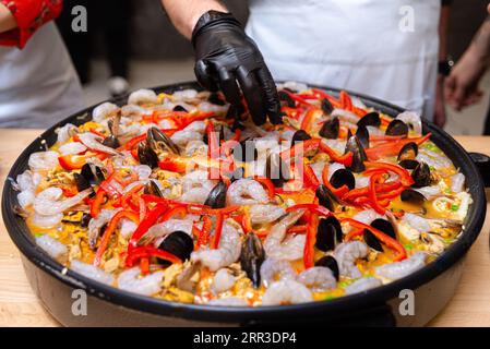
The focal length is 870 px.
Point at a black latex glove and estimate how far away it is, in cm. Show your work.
Position in the image: (234, 65)
Edge pixels: (200, 19), (275, 122)
Span in the image = √((275 - 200)² + (122 - 19)²) = 127 px
Actual span ≈ 17.0 cm
Distance from the camera = focal length × actual span / span in the image = 870 × 17.0 / 127 = 116.5 cm
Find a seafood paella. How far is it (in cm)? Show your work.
Position in the image: (243, 197)
Edge pixels: (18, 197), (469, 201)
Span in the image = √((469 - 18)² + (201 - 197)²) = 451 px
Actual span ≈ 54.5 cm
Distance from the camera = focal length × actual span / span in the image = 870 × 54.5 / 451 = 105.1 cm
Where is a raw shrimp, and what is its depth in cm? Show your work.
Position in the image: (54, 202)
Edge pixels: (34, 205), (91, 192)
Span in the image = √((91 - 34)² + (205 - 192)²) = 58 px
Actual span ≈ 6.9 cm
Distance from the camera = focal length × actual span / span in the image = 870 × 6.9 / 58 = 103.5 cm
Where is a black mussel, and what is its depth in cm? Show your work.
Position in the image: (252, 257)
Edge pixels: (251, 232), (255, 287)
Span in the image = √((255 - 251)² + (287 - 232)²) = 55 px
Actual span ≈ 5.9 cm
Distance from the camera = focal length × actual span / span in the image = 870 × 5.9 / 55 = 93.3 cm
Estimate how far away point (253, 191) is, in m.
1.052
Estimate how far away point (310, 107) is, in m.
1.291
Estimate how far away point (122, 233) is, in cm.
99.1
